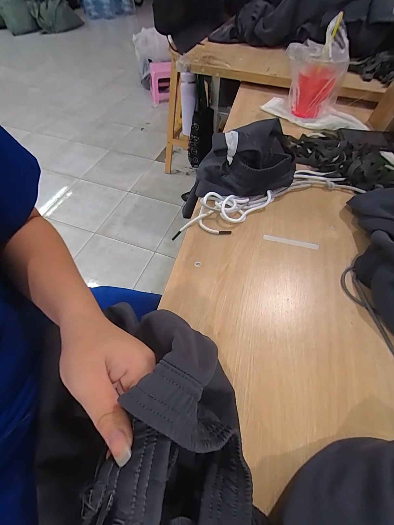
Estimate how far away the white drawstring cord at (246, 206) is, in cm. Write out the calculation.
Endpoints: (172, 239), (363, 190)
Physical size ≈ 40.0 cm
Size in pixels = √((363 − 172)² + (239 − 190)²) = 197 px
Focal length ≈ 240 px
Distance from the camera = focal length × physical size / size in pixels = 240 × 40.0 / 197 = 48.7 cm
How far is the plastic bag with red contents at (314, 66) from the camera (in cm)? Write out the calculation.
Endpoints: (342, 12), (295, 117)
Physical size ≈ 30.9 cm
Size in pixels = √((342 − 295)² + (117 − 12)²) = 115 px
Distance from the camera = focal length × physical size / size in pixels = 240 × 30.9 / 115 = 64.5 cm
